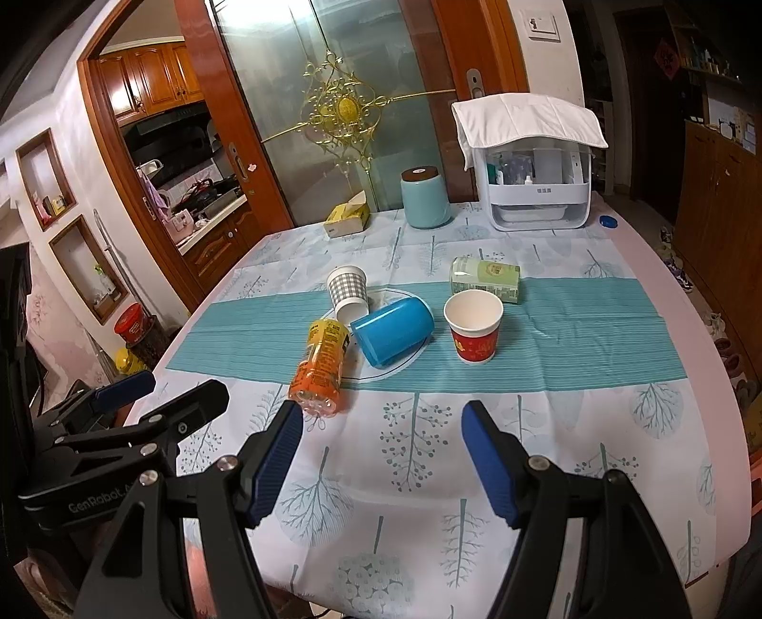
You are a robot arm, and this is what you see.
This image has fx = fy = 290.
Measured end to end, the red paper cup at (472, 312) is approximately 91 millimeters.
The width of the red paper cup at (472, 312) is 61 millimeters.
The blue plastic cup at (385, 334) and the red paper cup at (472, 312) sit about 113 millimeters from each other.
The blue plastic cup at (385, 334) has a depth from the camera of 374 millimeters.
